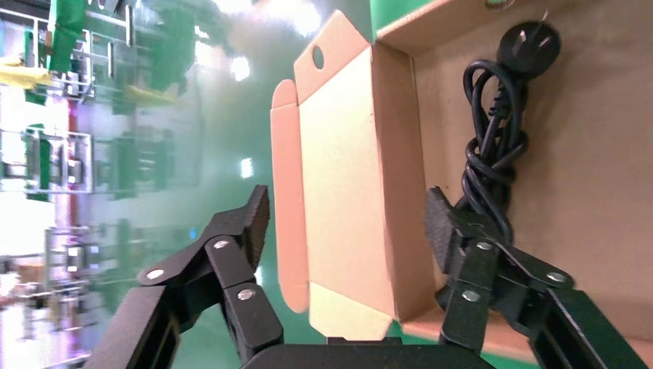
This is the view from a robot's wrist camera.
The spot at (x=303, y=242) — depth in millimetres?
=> 410 mm
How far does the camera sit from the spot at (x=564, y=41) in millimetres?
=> 235 mm
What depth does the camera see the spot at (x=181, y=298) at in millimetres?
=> 104 mm
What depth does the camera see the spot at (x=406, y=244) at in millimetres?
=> 295 mm
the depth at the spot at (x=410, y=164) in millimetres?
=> 305 mm
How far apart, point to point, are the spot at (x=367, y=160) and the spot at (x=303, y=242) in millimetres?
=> 150 mm
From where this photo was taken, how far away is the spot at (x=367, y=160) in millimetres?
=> 313 mm
